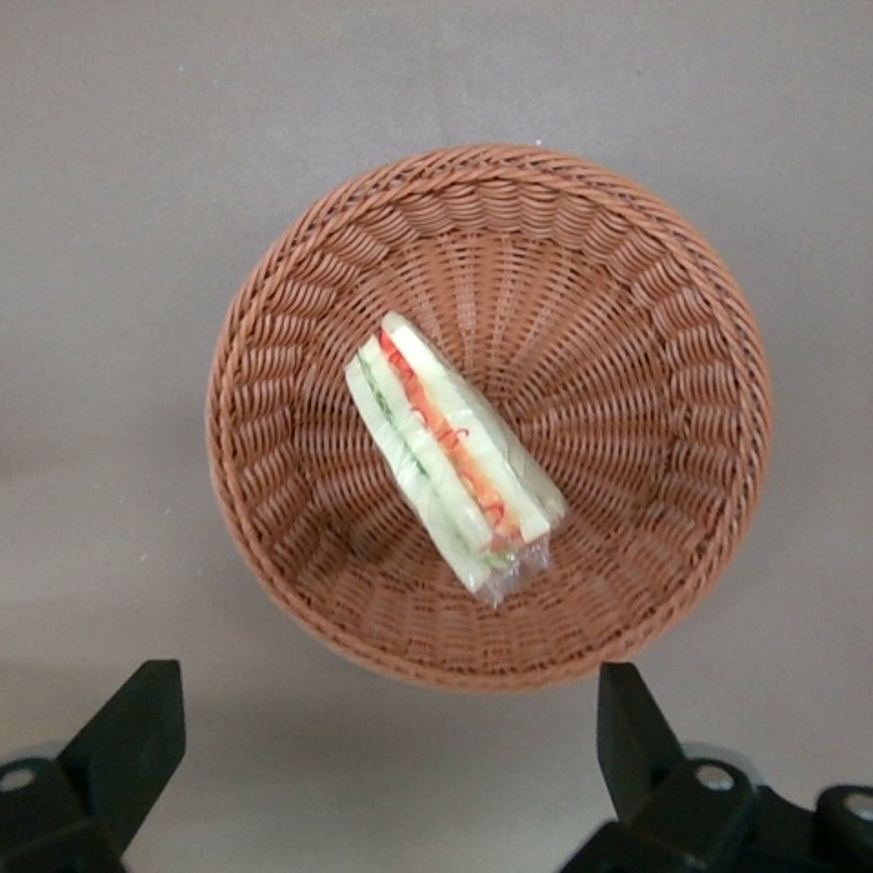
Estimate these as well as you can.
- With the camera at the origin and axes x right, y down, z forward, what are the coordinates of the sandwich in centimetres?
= (0.3, 0.4, 32.4)
